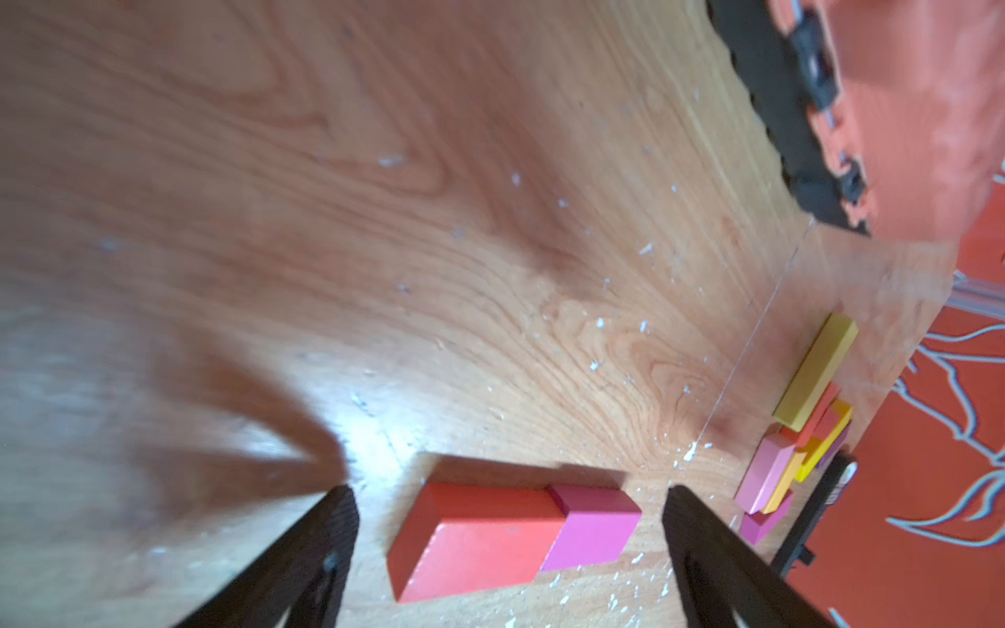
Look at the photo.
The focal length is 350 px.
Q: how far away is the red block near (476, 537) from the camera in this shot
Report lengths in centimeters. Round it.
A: 12 cm, roughly.
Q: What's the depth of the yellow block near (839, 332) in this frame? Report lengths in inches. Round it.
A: Roughly 10 in from the viewpoint.
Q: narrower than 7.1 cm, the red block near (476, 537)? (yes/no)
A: yes
